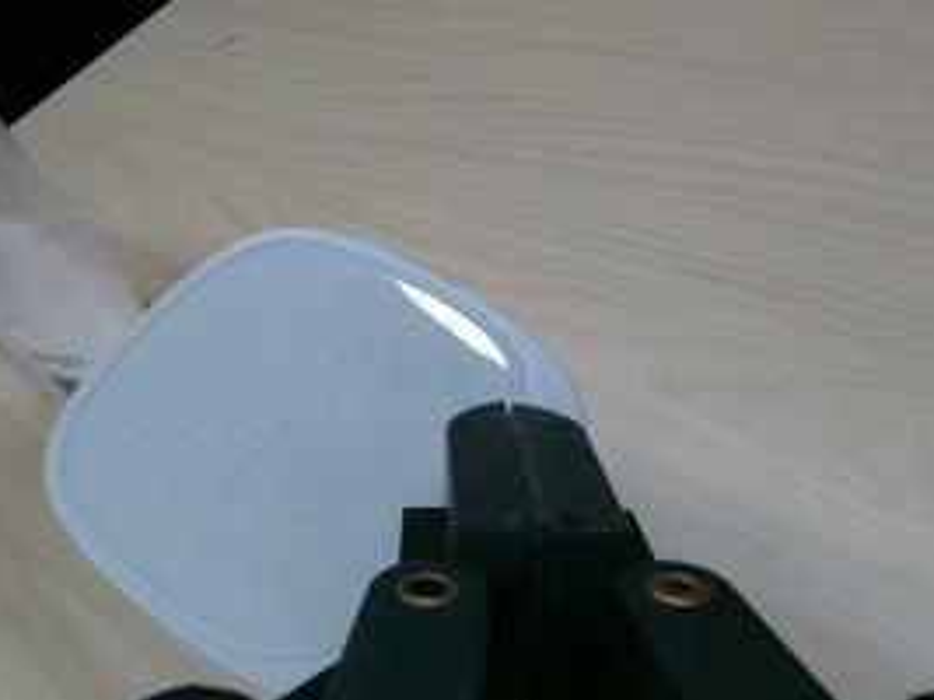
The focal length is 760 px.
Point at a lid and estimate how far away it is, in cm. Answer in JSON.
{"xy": [246, 446], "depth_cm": 15.0}
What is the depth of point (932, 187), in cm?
27.4
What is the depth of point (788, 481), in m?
0.226
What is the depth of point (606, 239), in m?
0.304
